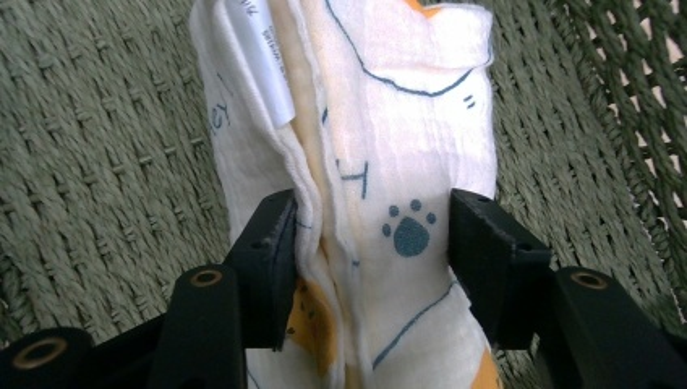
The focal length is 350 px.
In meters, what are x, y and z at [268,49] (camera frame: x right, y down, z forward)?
(-0.017, -0.033, 0.079)

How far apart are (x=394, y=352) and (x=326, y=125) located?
2.46 inches

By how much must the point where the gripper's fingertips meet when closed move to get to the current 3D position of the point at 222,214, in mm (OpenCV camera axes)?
(-58, 1, 28)

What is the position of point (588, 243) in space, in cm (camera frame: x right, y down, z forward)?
(11.1, 2.2, 15.8)

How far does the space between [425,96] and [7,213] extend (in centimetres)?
16.1

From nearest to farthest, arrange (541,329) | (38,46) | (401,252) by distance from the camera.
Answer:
(541,329) < (401,252) < (38,46)

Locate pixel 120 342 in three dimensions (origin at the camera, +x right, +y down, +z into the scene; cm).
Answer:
(-3.9, 2.6, 6.1)

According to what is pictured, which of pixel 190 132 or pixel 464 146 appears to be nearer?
pixel 464 146

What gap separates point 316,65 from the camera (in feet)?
0.274

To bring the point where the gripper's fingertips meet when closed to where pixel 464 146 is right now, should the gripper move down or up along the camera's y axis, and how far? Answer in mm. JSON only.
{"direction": "up", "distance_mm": 22}

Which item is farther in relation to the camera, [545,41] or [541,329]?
[545,41]

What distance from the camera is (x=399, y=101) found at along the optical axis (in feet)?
0.336

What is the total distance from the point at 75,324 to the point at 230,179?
0.095 meters

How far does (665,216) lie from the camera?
0.153 m

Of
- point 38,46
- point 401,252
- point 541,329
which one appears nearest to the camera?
point 541,329

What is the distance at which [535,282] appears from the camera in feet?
0.225

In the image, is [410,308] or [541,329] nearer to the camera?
[541,329]

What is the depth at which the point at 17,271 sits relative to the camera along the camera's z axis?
13.5 centimetres

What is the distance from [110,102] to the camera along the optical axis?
139 mm

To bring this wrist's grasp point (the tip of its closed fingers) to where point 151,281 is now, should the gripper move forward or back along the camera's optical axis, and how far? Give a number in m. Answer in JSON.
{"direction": "forward", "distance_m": 0.024}

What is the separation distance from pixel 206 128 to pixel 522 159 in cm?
13.6

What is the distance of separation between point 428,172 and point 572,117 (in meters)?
0.107

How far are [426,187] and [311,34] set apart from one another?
0.048m

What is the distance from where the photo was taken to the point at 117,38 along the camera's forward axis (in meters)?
0.140

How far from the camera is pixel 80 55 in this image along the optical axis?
0.141 meters

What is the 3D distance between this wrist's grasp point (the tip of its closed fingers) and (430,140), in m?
0.030

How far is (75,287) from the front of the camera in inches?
5.32
